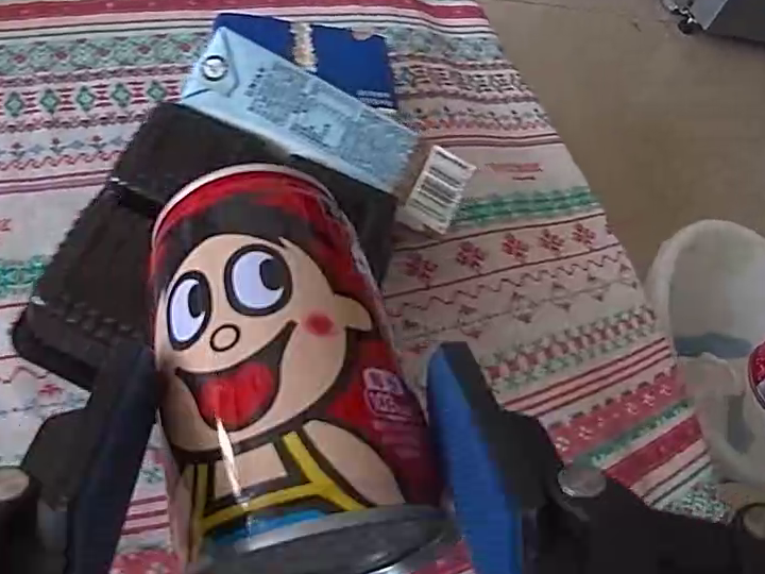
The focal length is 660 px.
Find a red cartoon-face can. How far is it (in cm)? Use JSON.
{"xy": [303, 477], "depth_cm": 8.8}
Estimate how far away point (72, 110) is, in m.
0.29
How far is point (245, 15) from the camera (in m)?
0.33
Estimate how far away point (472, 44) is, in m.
0.41
